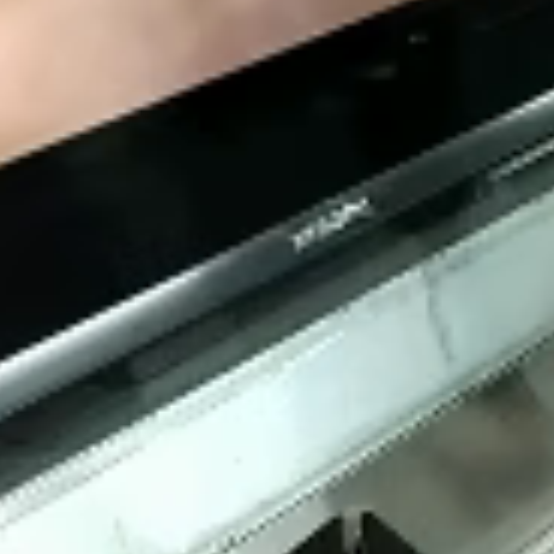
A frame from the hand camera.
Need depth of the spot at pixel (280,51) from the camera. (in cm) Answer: 38.8 cm
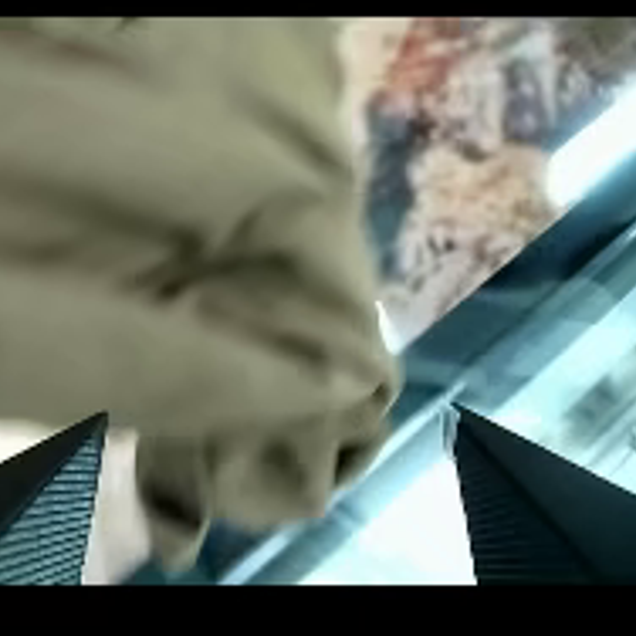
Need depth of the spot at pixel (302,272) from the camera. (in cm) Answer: 34.7 cm
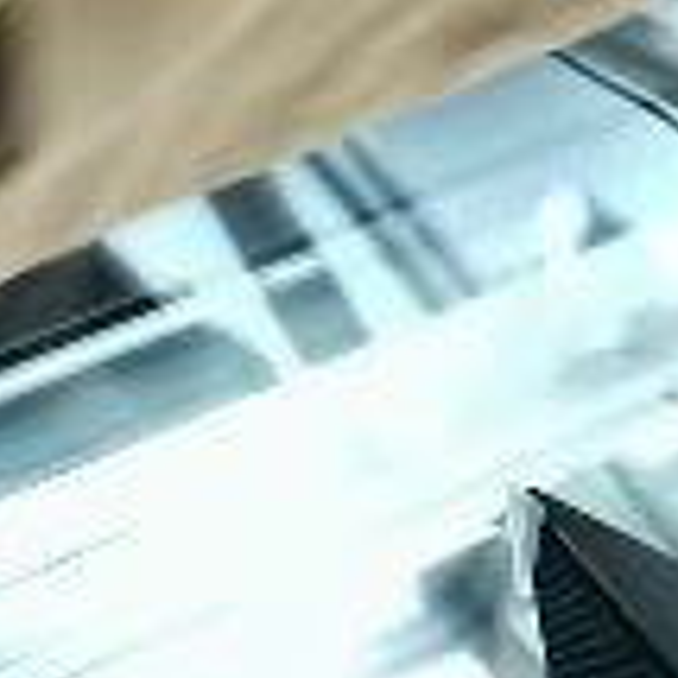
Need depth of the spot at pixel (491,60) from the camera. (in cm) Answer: 34.5 cm
